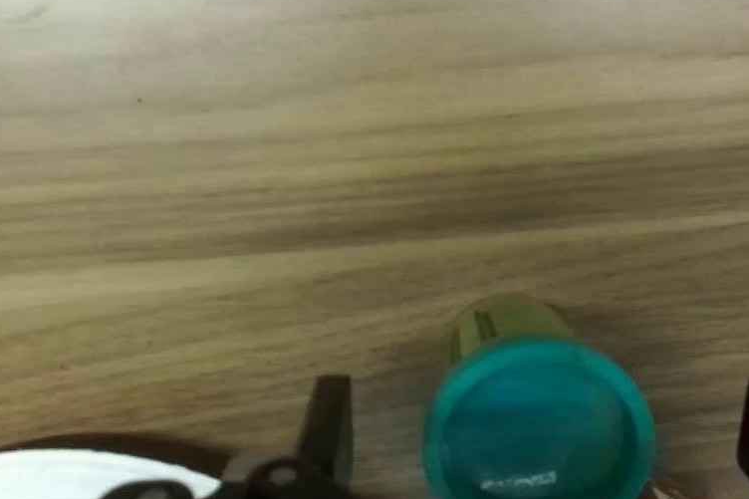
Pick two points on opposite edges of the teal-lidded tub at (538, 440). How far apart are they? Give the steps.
Actual size ~ 5.2 cm
Opposite edges: (435, 394), (654, 467)
Apparent size = sqrt((654 - 435)**2 + (467 - 394)**2) = 231 px
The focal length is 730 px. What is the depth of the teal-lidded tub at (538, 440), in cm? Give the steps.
Depth = focal length * actual size / apparent size = 730 * 5.2 / 231 = 16.4 cm
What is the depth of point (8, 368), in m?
0.214
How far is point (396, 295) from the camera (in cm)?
20.6
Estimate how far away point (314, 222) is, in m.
0.200
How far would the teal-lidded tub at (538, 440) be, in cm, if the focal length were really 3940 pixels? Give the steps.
Depth = focal length * actual size / apparent size = 3940 * 5.2 / 231 = 88.7 cm
